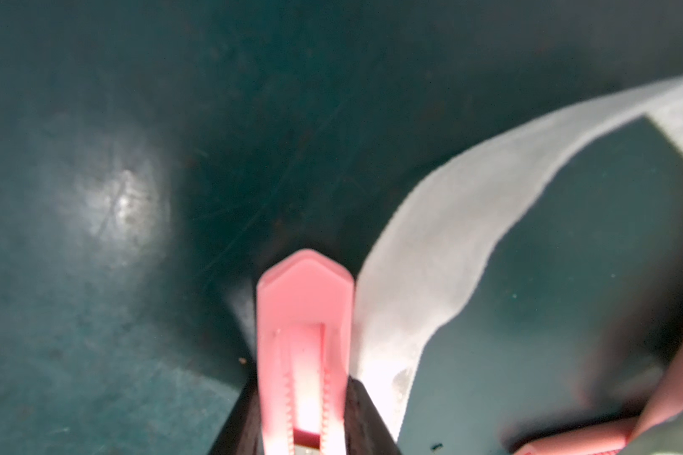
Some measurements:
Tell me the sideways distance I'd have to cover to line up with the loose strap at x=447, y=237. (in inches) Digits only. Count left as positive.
-1.6

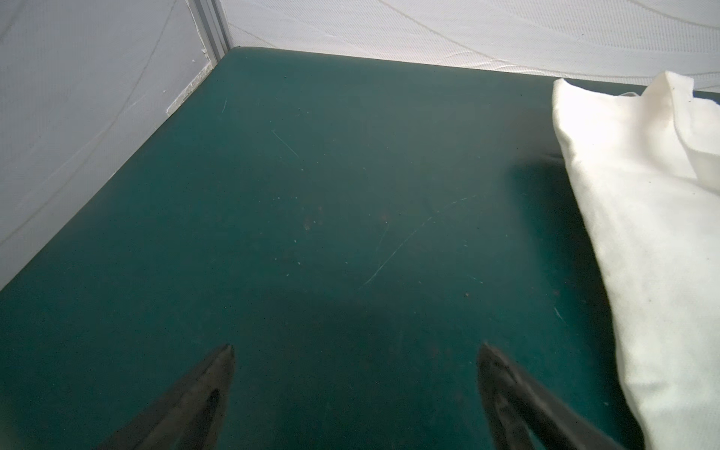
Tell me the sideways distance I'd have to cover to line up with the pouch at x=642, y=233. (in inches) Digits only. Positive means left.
-6.8

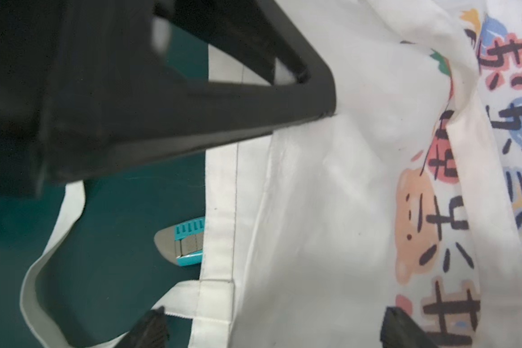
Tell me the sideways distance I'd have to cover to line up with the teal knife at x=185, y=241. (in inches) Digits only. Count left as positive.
+2.7

